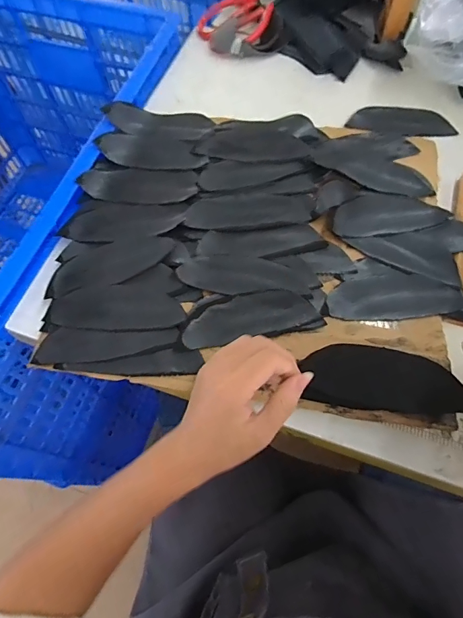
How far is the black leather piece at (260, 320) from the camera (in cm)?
38.9
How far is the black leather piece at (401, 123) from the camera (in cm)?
51.1
